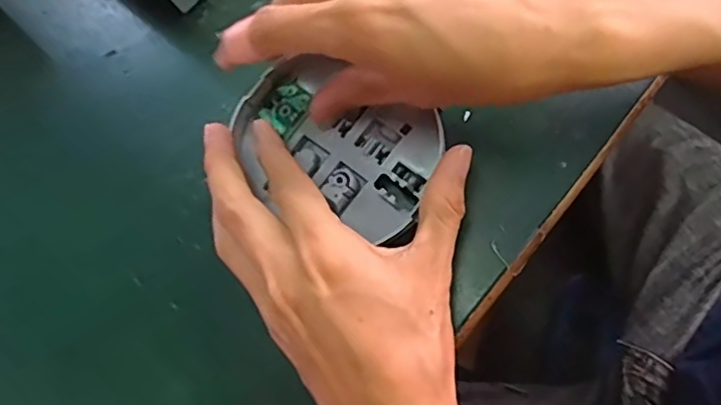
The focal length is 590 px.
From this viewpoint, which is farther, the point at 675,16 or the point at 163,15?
the point at 163,15

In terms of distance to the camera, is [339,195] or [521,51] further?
[339,195]

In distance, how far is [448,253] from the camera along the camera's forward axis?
26.7 centimetres

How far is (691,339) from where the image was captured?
0.435m

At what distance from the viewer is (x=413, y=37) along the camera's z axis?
22.3 cm

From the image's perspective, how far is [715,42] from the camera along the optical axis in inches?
8.54

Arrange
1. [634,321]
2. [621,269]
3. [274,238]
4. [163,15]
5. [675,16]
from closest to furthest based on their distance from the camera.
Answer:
[675,16]
[274,238]
[163,15]
[634,321]
[621,269]

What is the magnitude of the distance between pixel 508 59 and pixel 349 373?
0.141 metres

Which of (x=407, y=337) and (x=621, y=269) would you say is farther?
(x=621, y=269)

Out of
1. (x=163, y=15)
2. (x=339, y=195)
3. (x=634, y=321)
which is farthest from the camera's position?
(x=634, y=321)

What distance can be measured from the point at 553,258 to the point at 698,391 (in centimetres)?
66.0

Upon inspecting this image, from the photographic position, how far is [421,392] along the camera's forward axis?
239mm

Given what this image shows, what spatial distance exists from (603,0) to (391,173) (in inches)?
5.04

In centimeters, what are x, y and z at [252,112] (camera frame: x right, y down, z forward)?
(-5.2, -4.6, 31.6)

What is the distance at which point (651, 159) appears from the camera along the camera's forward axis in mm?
516

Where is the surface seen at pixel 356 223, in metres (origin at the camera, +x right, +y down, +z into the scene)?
(-0.001, 0.011, 0.293)

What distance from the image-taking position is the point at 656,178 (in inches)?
19.97

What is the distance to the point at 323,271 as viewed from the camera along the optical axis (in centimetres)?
24.5

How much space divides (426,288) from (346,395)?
54 mm

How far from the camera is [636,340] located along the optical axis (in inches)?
17.58

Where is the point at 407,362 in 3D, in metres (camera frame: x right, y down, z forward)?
(0.020, 0.066, 0.241)

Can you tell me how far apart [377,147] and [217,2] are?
5.23 inches

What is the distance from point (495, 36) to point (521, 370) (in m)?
0.865
